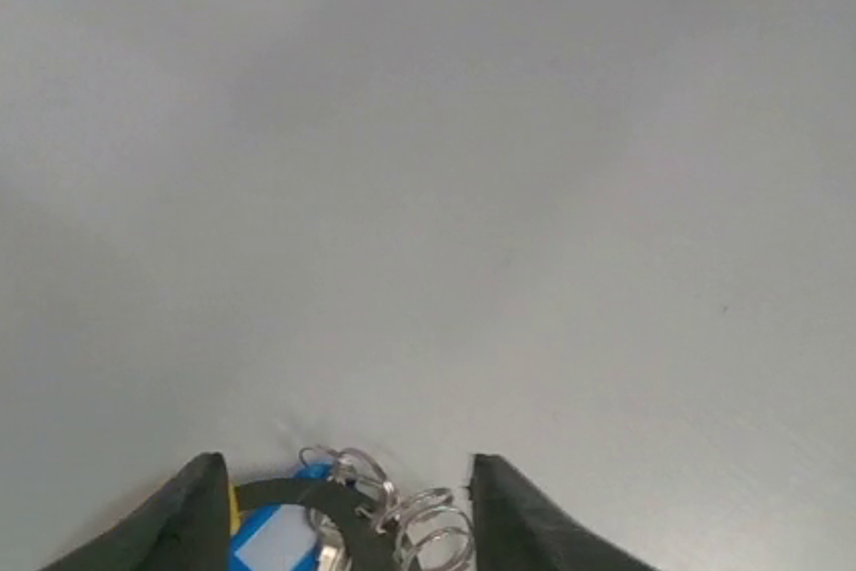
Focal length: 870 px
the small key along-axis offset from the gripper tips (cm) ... 3.4
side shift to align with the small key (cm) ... left by 0.5
